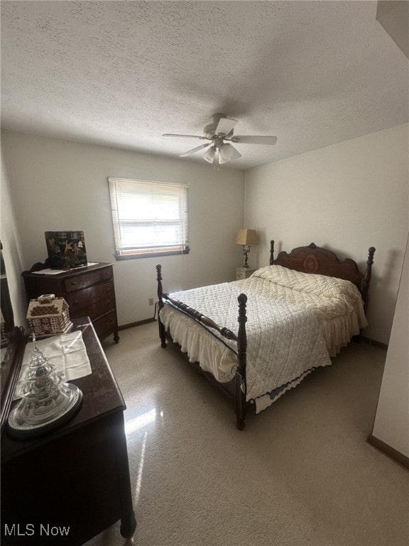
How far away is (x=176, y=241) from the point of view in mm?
3572

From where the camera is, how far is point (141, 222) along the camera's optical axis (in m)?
3.22

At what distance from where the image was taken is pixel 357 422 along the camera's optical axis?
1708mm

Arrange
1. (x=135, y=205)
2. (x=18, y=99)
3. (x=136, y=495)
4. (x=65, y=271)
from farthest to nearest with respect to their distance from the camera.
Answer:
(x=135, y=205) > (x=65, y=271) > (x=18, y=99) > (x=136, y=495)

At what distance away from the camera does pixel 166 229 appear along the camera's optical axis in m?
3.44

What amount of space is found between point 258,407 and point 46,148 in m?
3.38

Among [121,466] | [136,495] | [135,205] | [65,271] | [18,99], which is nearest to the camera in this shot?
[121,466]

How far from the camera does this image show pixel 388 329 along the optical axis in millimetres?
2623

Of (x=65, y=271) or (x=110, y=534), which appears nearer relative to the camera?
(x=110, y=534)

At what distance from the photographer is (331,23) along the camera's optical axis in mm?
1085

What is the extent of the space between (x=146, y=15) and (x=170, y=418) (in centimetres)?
252

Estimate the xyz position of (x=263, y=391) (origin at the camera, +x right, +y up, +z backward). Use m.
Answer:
(0.45, -0.90, -1.66)

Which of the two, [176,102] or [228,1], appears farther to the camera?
[176,102]

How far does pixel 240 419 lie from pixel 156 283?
2334 mm

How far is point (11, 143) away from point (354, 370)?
170 inches

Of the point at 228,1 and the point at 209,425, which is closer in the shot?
the point at 228,1

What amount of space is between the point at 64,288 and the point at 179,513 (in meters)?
1.95

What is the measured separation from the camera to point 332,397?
196cm

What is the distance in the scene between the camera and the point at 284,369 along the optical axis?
5.91 ft

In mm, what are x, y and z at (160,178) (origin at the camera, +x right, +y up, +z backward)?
(-665, 1409, -3264)

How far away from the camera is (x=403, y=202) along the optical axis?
7.68ft

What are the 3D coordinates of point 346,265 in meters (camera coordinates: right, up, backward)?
(1.79, 0.09, -2.74)

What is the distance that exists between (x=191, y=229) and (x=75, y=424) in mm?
3173
